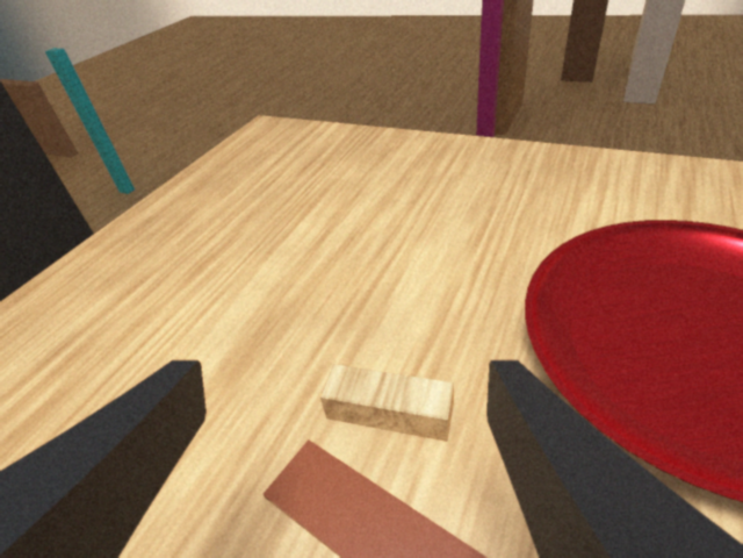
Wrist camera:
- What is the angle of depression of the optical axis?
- roughly 41 degrees
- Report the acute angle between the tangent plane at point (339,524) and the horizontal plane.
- roughly 0 degrees
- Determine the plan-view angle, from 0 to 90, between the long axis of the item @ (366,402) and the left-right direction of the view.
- roughly 15 degrees
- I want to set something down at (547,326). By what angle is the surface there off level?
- roughly 30 degrees
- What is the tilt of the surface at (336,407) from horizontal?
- roughly 90 degrees
